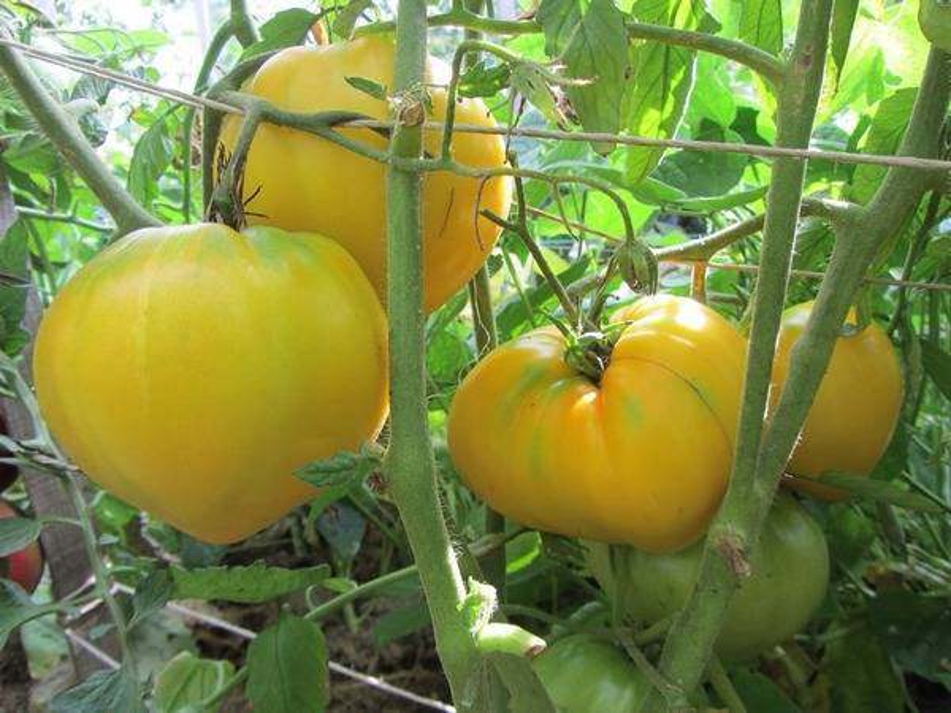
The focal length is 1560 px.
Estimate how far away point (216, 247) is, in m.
0.45
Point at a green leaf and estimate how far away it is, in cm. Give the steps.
Position in the image: (244, 582)
Endpoints: (175, 585), (328, 574)
Size in the image = √((328 - 175)² + (585 - 574)²) = 153 px
Actual size ≈ 5.2 cm
Distance = focal length × actual size / size in the image = 1560 × 5.2 / 153 = 53.0 cm
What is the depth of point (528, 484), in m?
0.53
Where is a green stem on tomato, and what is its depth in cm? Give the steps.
Position in the image: (633, 34)
Endpoints: (357, 30), (782, 62)
Size in the image = √((782 - 357)² + (62 - 30)²) = 426 px
Actual size ≈ 13.4 cm
Distance = focal length × actual size / size in the image = 1560 × 13.4 / 426 = 49.1 cm
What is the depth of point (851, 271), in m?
0.48
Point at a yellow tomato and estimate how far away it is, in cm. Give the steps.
Position in the image: (211, 371)
Endpoints: (40, 400), (385, 346)
Size in the image = √((385 - 40)² + (400 - 346)²) = 349 px
Actual size ≈ 10.0 cm
Distance = focal length × actual size / size in the image = 1560 × 10.0 / 349 = 44.7 cm
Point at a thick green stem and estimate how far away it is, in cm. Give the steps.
Position in the image: (856, 265)
Endpoints: (758, 477), (948, 59)
Size in the image = √((948 - 758)² + (477 - 59)²) = 459 px
Actual size ≈ 14.2 cm
Distance = focal length × actual size / size in the image = 1560 × 14.2 / 459 = 48.3 cm
